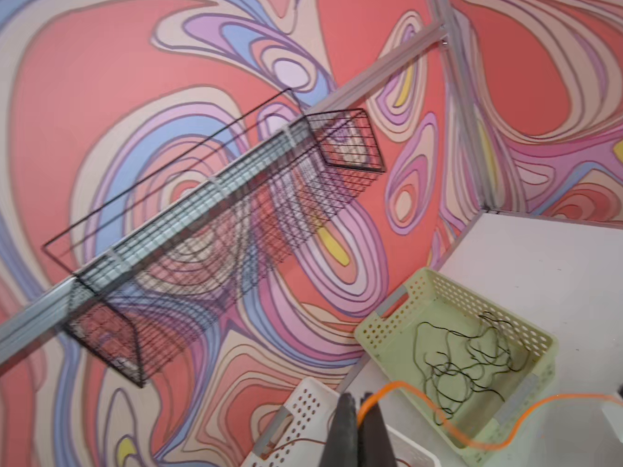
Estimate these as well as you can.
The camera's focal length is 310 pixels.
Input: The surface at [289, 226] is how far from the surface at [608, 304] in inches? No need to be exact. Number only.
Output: 22
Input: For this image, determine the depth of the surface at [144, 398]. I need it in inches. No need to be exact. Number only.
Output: 20
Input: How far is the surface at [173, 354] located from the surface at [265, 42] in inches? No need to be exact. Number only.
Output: 19
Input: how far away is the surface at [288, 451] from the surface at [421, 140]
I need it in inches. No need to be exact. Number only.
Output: 26
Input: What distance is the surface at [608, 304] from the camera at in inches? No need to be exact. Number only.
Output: 18
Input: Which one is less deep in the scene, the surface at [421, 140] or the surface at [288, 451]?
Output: surface at [288, 451]
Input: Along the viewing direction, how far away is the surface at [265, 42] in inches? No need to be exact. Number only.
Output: 20
